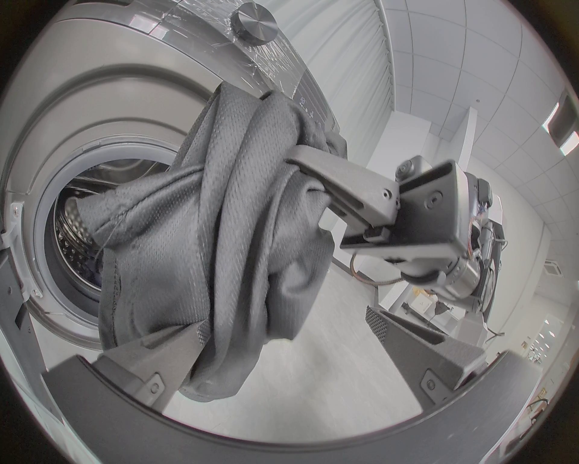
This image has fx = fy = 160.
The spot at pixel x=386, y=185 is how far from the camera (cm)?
8.2 cm
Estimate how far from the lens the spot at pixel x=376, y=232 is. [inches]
3.7 in
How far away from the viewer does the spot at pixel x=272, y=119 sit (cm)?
6.3 cm
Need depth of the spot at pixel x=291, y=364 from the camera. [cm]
58.6 cm
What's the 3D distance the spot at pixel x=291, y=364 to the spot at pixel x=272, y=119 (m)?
0.849 m
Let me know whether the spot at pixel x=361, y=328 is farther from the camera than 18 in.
yes
